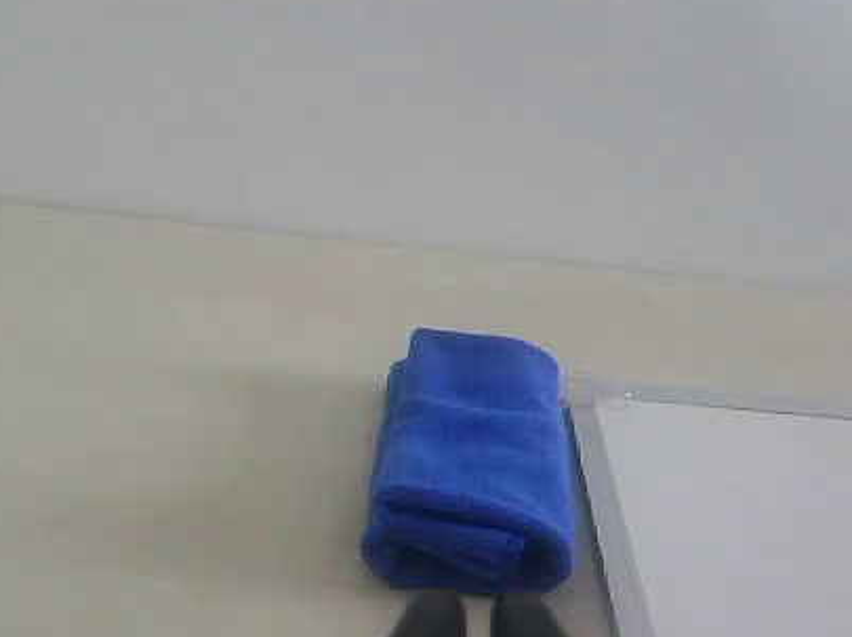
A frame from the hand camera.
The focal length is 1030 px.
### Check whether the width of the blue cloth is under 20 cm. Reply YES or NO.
YES.

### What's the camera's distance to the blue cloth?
Roughly 39.5 cm.

